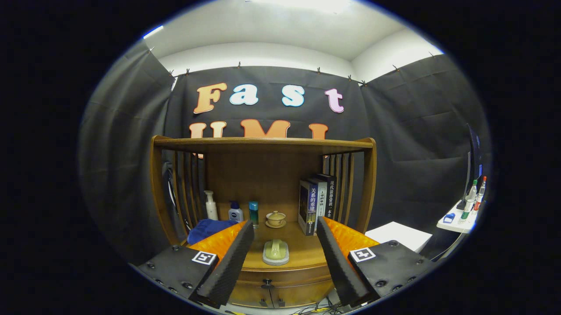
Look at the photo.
From the lens, the white pump bottle at (211, 205) is about 54 centimetres away.
The range from the camera to the spot at pixel (305, 90) is 109 centimetres.
The z-distance from the camera to the teal can at (254, 213) is 57 centimetres.
As the crow flies, the lidded tea cup at (276, 218) to the teal can at (254, 213) is 10 centimetres.
In the real scene, the small blue-capped bottle at (236, 212) and the white pump bottle at (211, 205) are separated by 11 centimetres, point to point.
